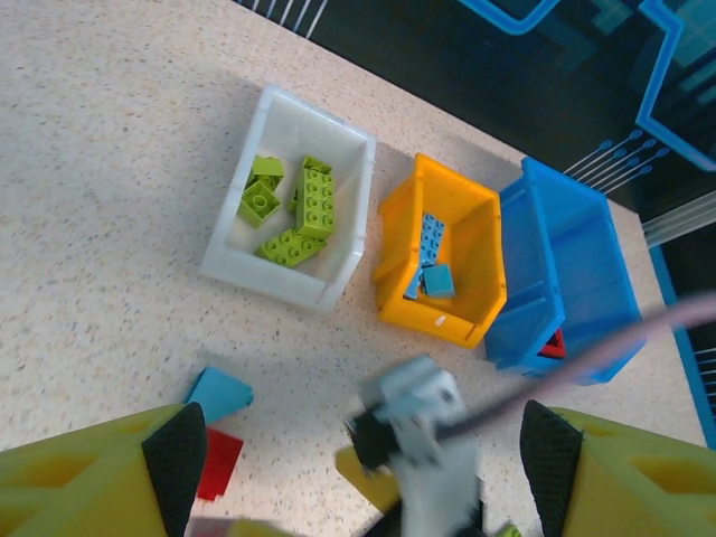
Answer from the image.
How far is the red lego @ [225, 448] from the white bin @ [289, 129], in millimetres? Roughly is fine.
294 mm
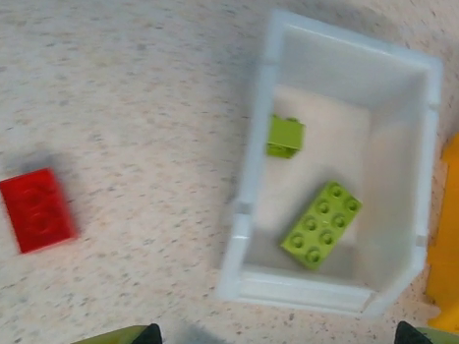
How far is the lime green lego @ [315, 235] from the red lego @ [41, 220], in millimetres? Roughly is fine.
181 mm
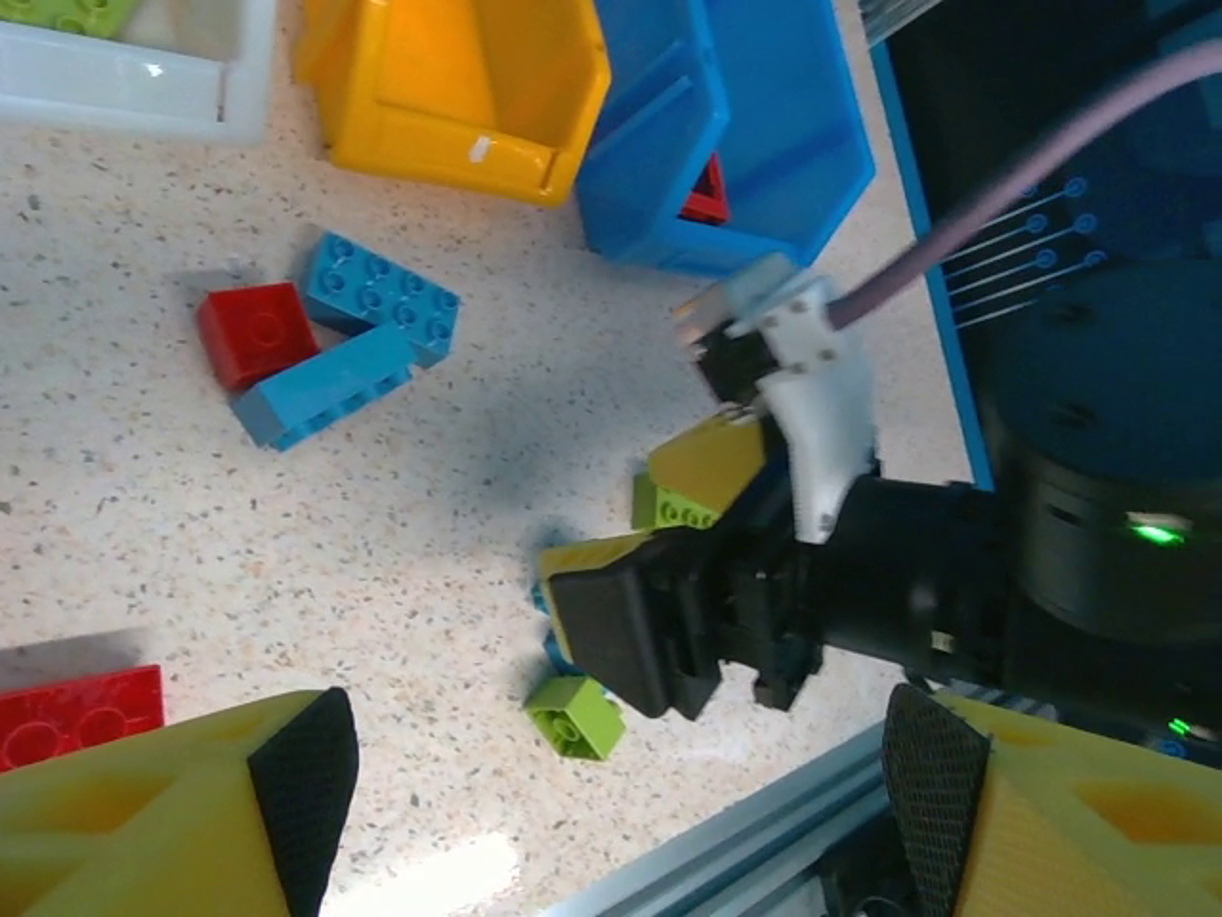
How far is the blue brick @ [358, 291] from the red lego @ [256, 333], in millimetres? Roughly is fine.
47 mm
